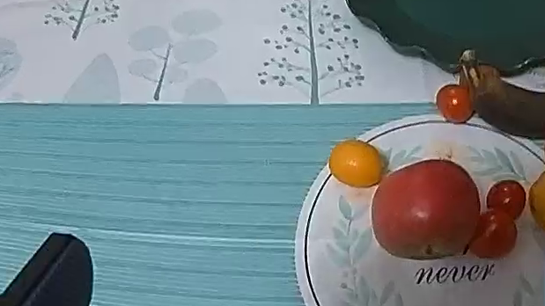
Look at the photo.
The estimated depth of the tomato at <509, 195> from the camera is 0.332 m.
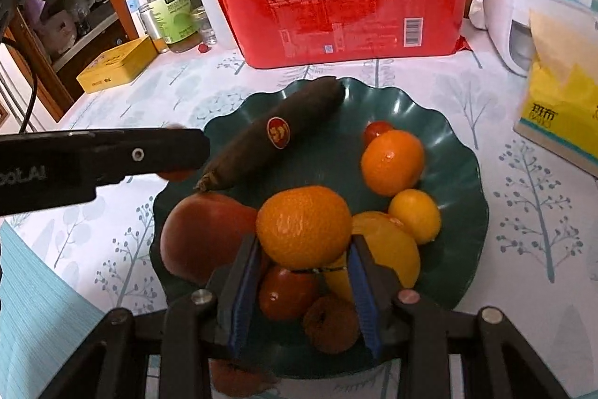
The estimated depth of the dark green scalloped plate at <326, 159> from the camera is 0.227 m.
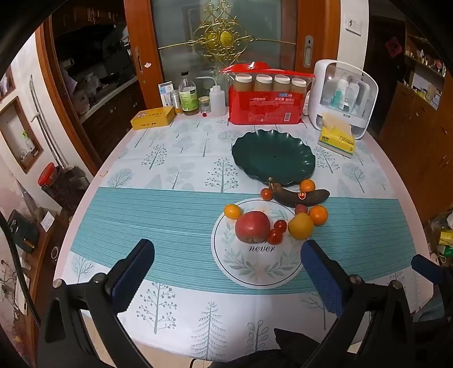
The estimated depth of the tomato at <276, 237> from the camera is 0.311 m.
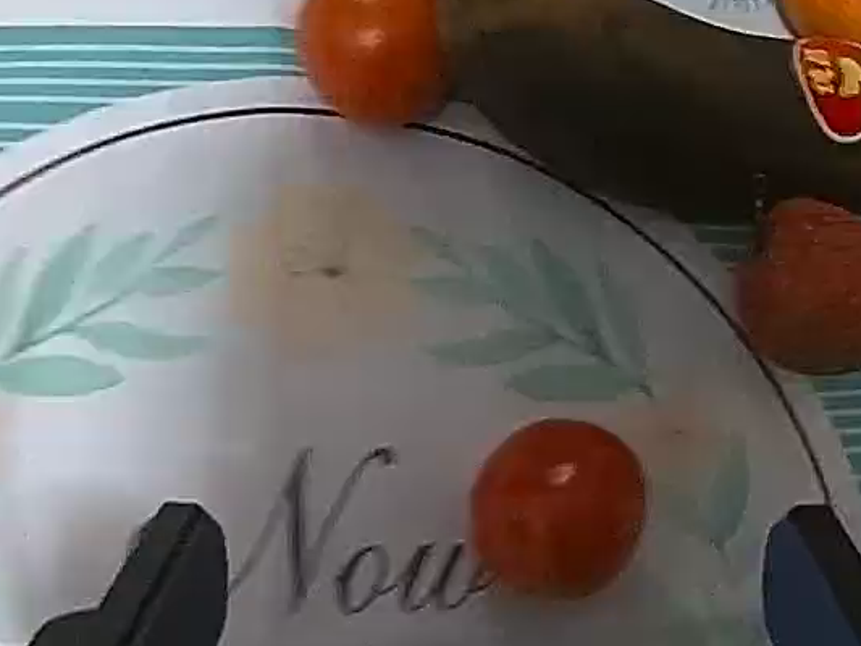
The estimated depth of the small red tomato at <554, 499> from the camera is 0.141 m.
